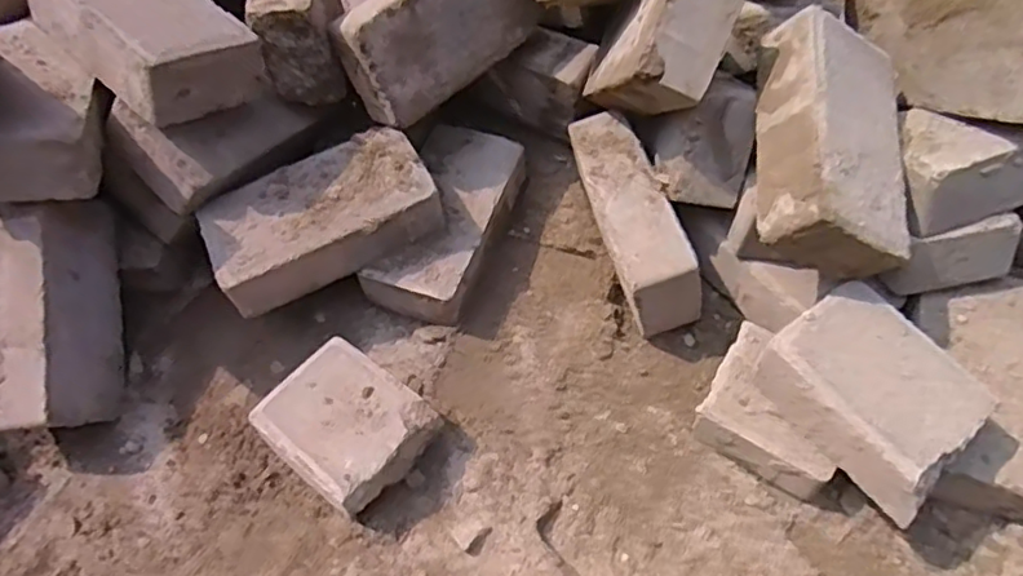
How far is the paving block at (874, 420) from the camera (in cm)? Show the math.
Edges: (775, 333), (939, 475)
Actual span ≈ 17.2 cm
Span in the image = √((939 − 775)² + (475 − 333)²) = 217 px
Focal length ≈ 740 px
Depth = focal length × actual span / span in the image = 740 × 17.2 / 217 = 58.7 cm
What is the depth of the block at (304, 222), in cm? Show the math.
Edges: (212, 269), (428, 171)
Actual span ≈ 22.5 cm
Span in the image = √((428 − 212)² + (269 − 171)²) = 237 px
Depth = focal length × actual span / span in the image = 740 × 22.5 / 237 = 70.3 cm
